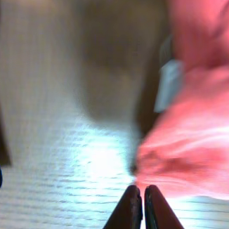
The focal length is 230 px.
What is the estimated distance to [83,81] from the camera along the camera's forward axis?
15.3cm

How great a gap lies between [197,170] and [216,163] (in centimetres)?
1.3

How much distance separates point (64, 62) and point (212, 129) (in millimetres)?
103

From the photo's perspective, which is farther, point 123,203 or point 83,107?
point 83,107

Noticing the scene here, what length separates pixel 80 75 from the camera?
15.3cm

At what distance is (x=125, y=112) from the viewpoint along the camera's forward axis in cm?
15.6

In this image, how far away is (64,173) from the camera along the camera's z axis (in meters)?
0.168

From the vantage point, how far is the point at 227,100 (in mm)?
128

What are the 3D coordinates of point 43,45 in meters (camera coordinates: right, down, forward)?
(-0.044, -0.044, 0.150)

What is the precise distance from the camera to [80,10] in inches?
5.68

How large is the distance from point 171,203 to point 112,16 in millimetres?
138

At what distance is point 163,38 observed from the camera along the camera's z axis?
0.475 ft

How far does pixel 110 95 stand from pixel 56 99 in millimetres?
35

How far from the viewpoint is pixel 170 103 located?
0.141m

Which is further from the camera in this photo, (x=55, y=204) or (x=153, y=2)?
(x=55, y=204)

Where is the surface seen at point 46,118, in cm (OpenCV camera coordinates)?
(-4.5, 0.3, 16.0)

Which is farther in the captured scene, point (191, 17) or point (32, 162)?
point (32, 162)
